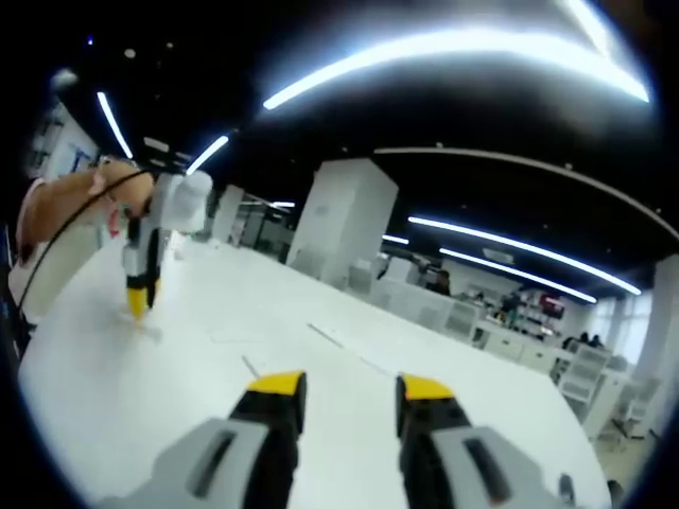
**Question:** Tell me the distance from the viewpoint to the spot at (300, 84). Answer in feet.
**Answer:** 5.3 feet.

**Question:** Tell me the distance from the viewpoint to the spot at (334, 266). Answer in feet.
**Answer:** 10.5 feet.

**Question:** Tell me the distance from the viewpoint to the spot at (386, 115). Answer in feet.
**Answer:** 7.1 feet.

**Question:** Tell me the distance from the viewpoint to the spot at (385, 341). Answer in feet.
**Answer:** 1.8 feet.

